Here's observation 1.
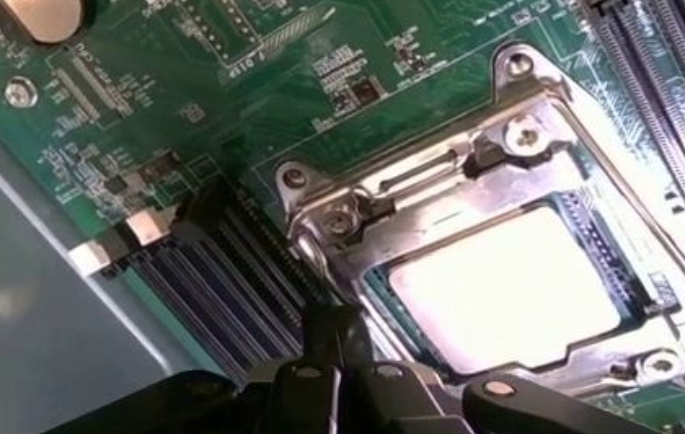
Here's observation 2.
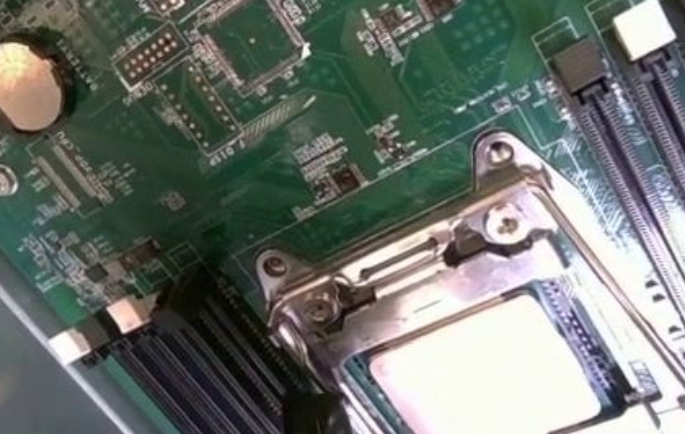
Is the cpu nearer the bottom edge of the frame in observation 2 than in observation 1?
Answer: yes
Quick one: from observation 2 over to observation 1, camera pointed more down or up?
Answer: down
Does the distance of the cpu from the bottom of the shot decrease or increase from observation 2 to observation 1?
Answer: increase
